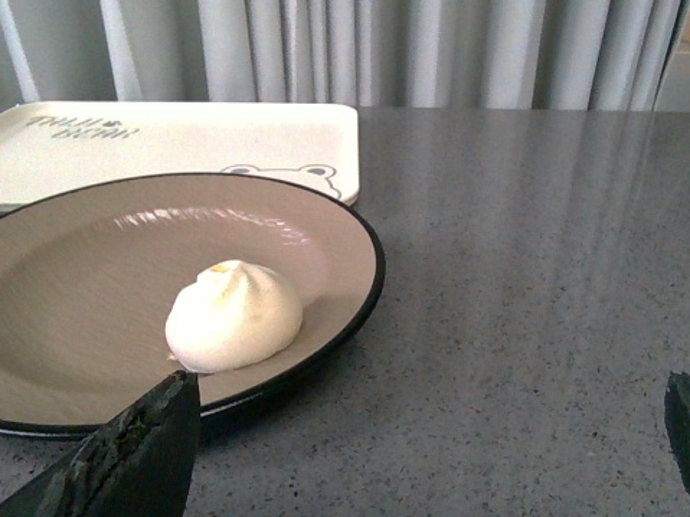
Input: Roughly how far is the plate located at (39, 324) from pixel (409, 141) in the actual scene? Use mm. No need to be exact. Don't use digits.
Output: four hundred twenty-three millimetres
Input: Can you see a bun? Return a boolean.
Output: true
